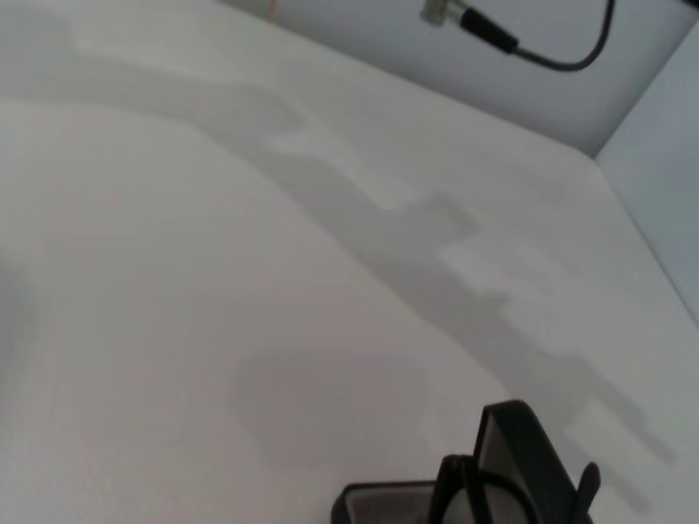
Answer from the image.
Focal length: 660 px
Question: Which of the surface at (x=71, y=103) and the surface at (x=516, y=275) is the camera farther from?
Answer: the surface at (x=516, y=275)

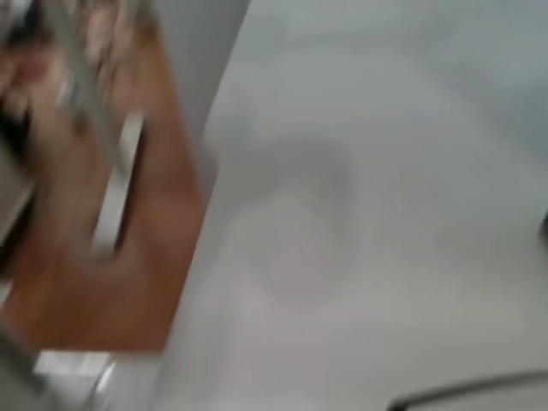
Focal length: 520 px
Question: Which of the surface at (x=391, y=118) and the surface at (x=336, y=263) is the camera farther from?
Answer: the surface at (x=391, y=118)

